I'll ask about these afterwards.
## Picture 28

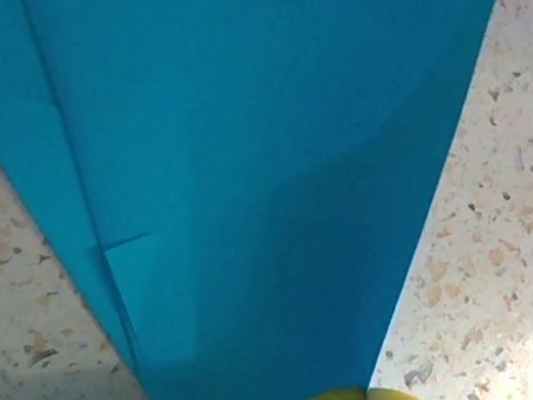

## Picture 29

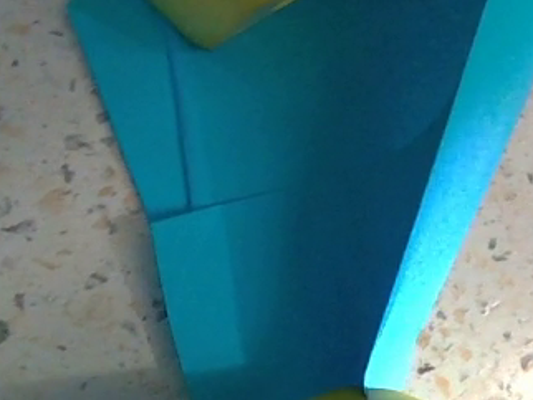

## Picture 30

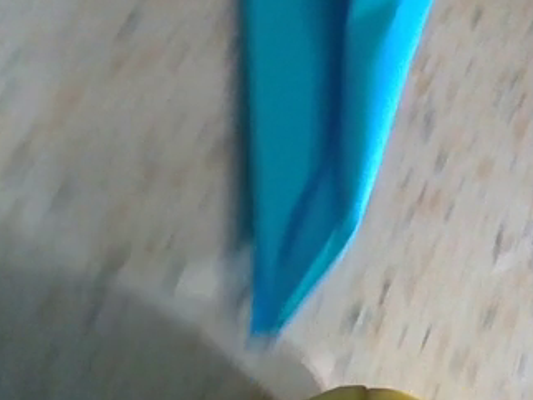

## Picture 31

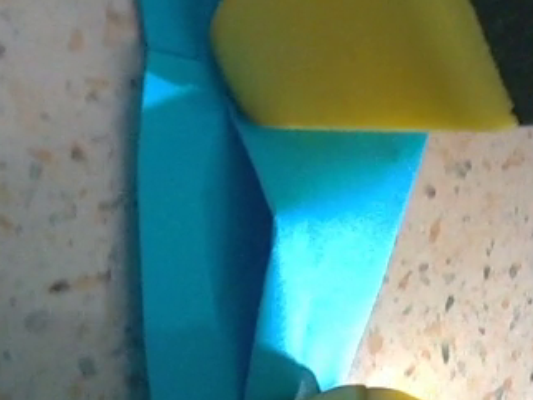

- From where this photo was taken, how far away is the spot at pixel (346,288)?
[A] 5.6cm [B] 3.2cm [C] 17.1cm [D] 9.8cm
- D
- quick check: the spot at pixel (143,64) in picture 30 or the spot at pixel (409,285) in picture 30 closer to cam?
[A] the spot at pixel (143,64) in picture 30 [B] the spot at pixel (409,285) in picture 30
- A
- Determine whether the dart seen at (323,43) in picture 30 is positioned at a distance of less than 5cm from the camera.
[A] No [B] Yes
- A
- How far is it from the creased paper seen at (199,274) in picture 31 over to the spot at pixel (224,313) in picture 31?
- 0.6cm
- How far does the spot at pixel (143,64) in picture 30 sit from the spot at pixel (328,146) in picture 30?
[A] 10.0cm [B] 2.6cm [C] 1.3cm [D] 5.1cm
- B
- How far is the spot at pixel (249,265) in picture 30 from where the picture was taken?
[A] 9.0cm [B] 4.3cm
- A
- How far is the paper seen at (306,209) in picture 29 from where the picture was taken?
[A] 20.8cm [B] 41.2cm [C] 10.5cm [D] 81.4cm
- C
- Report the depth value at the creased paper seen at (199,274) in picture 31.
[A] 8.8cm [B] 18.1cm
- A
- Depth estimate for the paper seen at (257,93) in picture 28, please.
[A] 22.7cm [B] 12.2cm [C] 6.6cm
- B
